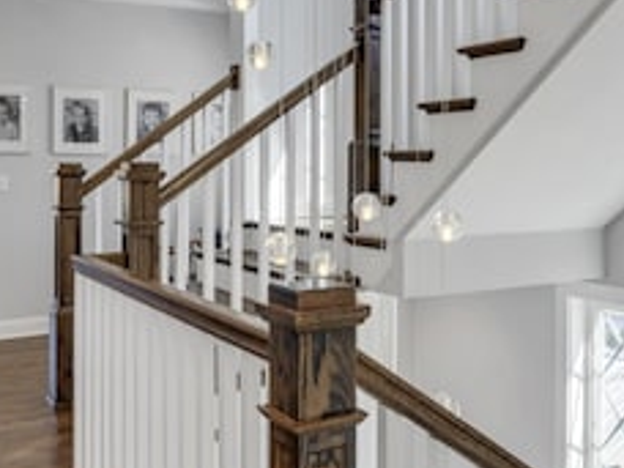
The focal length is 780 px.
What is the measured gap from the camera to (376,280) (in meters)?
3.53

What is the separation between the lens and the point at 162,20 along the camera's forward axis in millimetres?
6245

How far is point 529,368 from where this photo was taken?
4.27 metres

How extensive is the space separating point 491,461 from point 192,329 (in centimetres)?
77

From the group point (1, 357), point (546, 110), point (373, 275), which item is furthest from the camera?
point (1, 357)

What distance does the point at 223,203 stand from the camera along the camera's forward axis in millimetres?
3926

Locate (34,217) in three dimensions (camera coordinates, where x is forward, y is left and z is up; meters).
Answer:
(6.03, 2.07, 0.15)

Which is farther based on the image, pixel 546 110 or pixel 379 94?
pixel 379 94

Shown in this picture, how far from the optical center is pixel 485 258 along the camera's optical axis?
3620 mm

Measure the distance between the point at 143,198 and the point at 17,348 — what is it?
2577 mm

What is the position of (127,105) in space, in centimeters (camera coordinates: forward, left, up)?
(618, 144, 103)

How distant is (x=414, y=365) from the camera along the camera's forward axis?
4.84 m

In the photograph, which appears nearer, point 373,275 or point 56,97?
point 373,275

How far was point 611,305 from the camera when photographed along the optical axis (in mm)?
3850

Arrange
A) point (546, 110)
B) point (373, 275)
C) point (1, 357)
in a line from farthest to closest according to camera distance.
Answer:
point (1, 357) > point (373, 275) > point (546, 110)

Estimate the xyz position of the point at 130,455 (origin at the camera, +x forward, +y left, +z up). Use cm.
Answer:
(246, 54, -66)

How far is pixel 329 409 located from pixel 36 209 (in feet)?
16.8

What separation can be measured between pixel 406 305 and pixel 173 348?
3.00 m

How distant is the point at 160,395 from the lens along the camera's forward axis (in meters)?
2.13

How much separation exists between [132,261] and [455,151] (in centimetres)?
153

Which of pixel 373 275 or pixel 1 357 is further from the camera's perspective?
pixel 1 357

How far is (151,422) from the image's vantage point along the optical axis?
7.28ft

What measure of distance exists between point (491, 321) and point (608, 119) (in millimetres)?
1837
